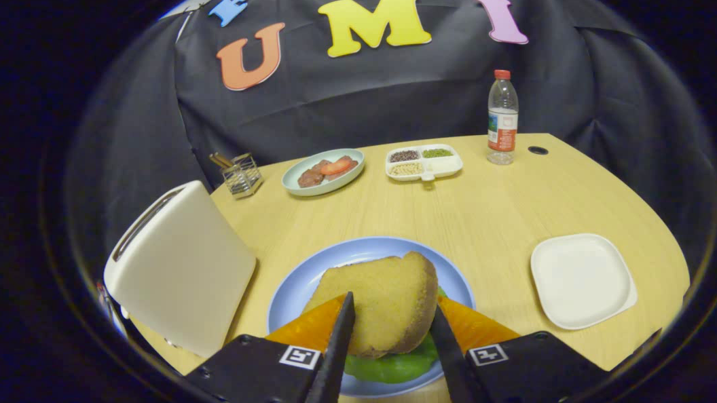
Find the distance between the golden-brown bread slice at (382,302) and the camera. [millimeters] 119 millimeters
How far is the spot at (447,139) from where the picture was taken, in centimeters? 59.2 centimeters
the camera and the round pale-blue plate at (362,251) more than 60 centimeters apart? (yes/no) No
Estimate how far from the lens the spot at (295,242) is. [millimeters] 333 millimeters
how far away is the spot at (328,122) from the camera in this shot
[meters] 0.721 meters
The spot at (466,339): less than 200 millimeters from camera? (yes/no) Yes
